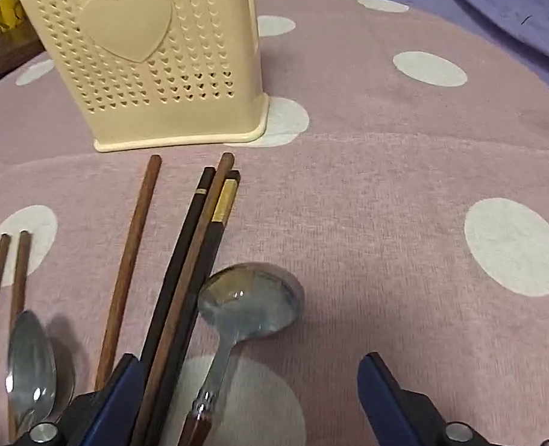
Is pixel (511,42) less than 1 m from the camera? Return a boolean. true
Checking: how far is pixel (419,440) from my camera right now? about 0.069 m
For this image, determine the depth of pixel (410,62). about 0.313 m
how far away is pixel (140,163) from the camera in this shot about 0.245 m
